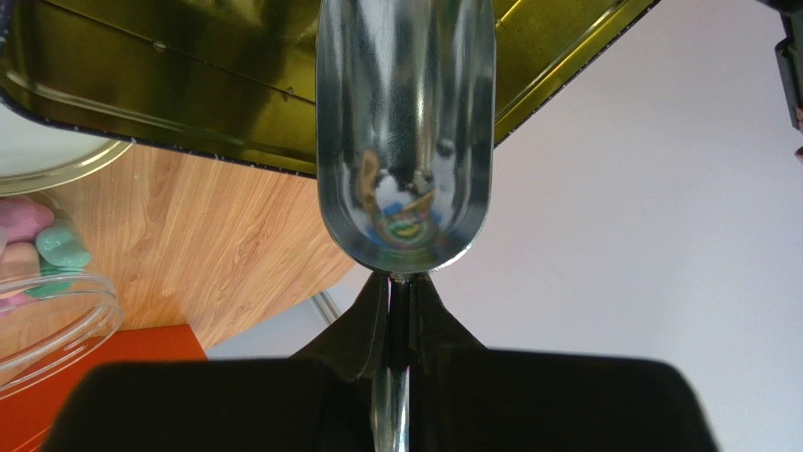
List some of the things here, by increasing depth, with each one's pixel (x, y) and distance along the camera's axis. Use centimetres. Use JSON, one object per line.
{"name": "pastel candy", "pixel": [22, 219], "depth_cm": 16.2}
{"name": "pastel candy", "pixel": [57, 244], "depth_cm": 17.1}
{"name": "pastel candy", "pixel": [46, 269], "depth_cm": 17.4}
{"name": "gold metal tin", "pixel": [94, 161], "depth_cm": 17.8}

